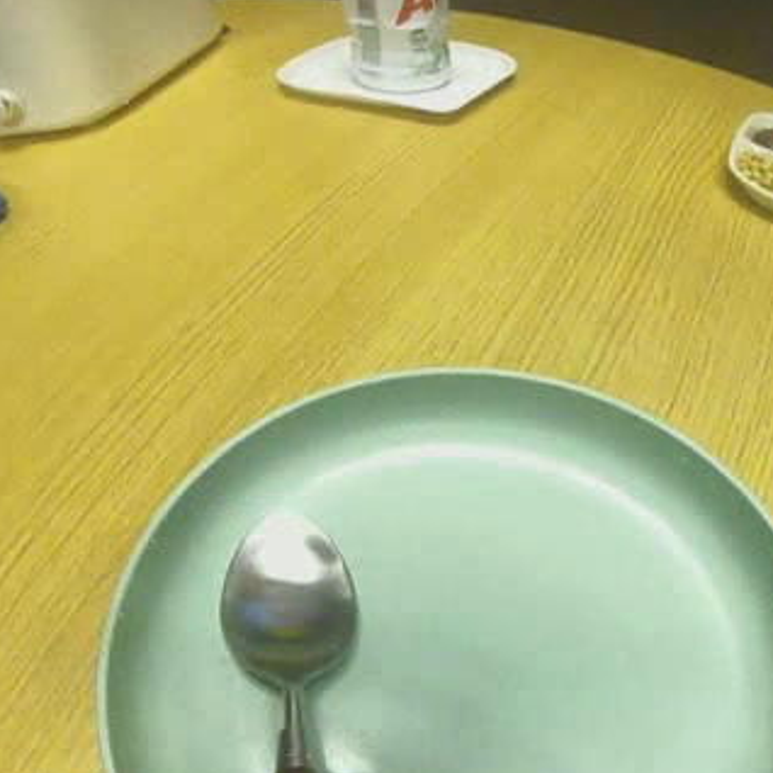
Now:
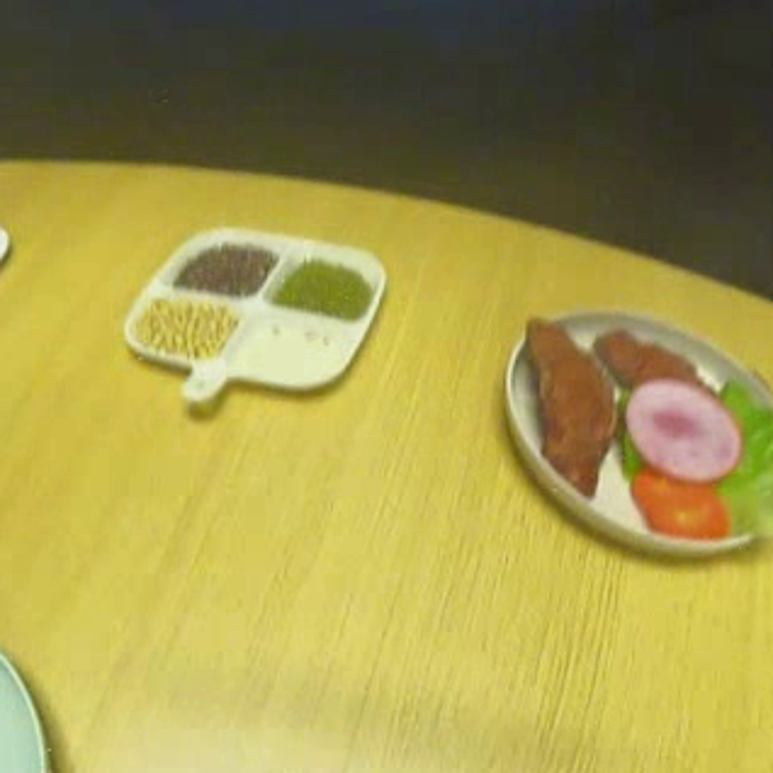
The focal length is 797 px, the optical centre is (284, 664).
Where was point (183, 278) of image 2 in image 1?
[765, 142]
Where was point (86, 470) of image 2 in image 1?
[733, 295]
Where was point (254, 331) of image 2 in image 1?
out of view
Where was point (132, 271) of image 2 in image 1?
[692, 120]
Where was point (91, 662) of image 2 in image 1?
out of view
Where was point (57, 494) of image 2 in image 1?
[702, 312]
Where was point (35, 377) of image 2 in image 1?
[618, 186]
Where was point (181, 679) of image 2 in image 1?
out of view
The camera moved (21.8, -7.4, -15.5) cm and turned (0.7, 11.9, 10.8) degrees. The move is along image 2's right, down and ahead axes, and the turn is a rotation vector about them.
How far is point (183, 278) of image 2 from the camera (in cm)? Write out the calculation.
Match in image 1: (765, 142)
Lens distortion: too large to triangulate
Depth by eye ≈ 50.4 cm
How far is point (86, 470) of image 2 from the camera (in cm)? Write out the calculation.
Match in image 1: (733, 295)
Lens distortion: too large to triangulate
Depth by eye ≈ 46.0 cm
